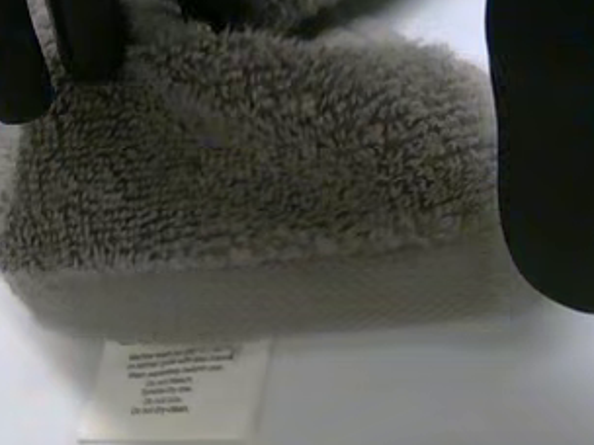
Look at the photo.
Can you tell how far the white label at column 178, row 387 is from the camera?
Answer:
169 millimeters or so.
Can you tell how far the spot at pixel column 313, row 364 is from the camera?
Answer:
161 millimeters or so.
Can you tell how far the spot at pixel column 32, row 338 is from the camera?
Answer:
197 millimeters or so.
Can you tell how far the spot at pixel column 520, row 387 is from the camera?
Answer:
146 millimeters or so.
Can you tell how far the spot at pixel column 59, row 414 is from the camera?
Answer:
177 millimeters or so.
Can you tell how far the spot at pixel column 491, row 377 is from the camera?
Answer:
148 millimeters or so.
